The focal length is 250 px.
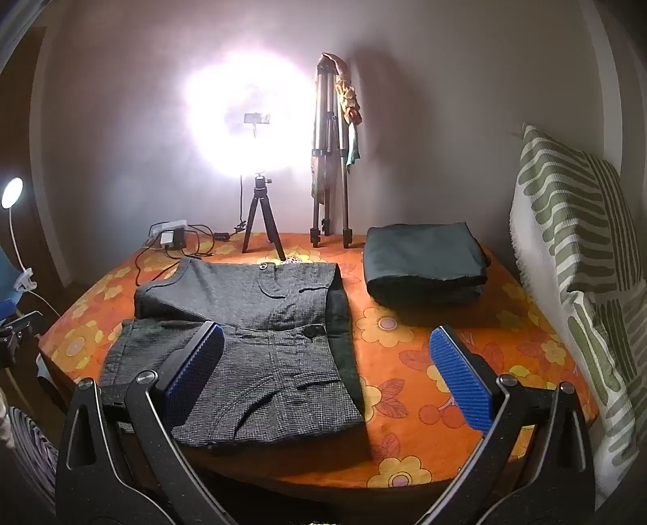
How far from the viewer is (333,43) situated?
18.46 inches

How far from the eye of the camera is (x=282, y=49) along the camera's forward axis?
484 mm

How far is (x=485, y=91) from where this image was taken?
45.9 centimetres

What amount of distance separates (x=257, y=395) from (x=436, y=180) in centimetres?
63.3

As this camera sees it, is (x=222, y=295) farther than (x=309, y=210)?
No

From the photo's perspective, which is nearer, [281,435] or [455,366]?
[455,366]

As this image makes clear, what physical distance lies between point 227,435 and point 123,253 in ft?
3.510

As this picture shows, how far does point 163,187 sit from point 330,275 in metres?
0.656

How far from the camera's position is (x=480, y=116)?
1.632ft

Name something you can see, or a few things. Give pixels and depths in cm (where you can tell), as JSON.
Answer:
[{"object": "folded dark green garment", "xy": [425, 263], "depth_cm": 42.4}, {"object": "small black tripod", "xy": [270, 221], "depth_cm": 56.1}, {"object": "green-striped white cushion", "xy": [574, 242]}]

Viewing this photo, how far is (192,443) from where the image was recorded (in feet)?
0.596

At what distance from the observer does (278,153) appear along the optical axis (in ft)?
2.030

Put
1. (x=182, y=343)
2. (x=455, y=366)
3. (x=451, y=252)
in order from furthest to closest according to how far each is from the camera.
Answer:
(x=451, y=252) → (x=182, y=343) → (x=455, y=366)

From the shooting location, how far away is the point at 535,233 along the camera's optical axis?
1.495 ft

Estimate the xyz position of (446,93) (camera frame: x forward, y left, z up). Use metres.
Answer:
(0.490, -0.319, 0.418)

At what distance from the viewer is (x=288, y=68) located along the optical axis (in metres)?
0.508

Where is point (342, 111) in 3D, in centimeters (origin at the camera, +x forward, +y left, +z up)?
(49.7, -4.3, 32.5)

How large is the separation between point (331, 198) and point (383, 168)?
0.160 m
